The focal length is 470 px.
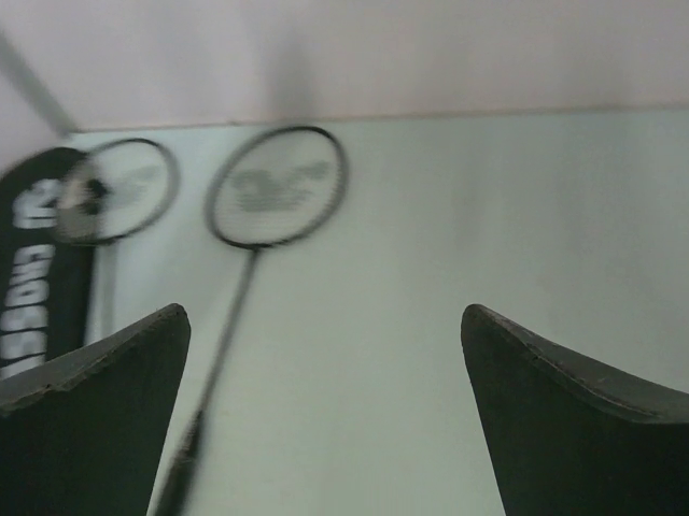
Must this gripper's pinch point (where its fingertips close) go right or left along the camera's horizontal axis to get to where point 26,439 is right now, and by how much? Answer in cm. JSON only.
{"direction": "left", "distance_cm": 4.2}

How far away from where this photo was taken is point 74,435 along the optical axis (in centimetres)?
8.1

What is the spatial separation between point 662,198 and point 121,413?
56.5 centimetres

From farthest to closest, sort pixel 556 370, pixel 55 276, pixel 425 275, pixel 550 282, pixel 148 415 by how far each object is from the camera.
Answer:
1. pixel 55 276
2. pixel 425 275
3. pixel 550 282
4. pixel 148 415
5. pixel 556 370

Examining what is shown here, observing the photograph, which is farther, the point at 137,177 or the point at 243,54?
the point at 137,177

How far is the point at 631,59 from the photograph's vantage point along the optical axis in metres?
0.560

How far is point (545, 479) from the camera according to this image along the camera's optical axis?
9.4 cm

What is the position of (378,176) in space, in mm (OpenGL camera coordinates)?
(44, 108, -617)

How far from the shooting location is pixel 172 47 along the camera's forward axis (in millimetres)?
694

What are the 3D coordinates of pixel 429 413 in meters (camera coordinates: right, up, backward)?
(0.076, -0.140, -0.421)

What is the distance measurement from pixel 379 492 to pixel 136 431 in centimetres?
33.3

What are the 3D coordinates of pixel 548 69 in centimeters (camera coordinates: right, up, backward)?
(25.6, 23.8, -59.1)

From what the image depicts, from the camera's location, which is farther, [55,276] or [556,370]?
[55,276]

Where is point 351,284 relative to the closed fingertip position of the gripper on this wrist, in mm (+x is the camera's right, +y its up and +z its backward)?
(14, -11, -375)

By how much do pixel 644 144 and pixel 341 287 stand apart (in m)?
0.390

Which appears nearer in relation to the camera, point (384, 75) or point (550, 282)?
point (550, 282)

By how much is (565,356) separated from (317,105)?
67.6cm

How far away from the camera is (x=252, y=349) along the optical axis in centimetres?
50.1

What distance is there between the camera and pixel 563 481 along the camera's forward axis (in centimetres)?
8.7

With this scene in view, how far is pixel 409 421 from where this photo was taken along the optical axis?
420 mm

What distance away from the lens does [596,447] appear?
0.076m

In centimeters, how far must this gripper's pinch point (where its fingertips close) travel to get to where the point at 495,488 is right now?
30.8

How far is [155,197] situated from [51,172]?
244 millimetres

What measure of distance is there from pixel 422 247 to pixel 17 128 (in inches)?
30.62

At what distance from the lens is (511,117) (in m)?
0.627

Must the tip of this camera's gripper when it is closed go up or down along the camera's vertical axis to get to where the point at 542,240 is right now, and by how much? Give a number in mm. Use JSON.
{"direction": "up", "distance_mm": 37}

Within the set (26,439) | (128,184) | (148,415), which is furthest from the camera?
(128,184)
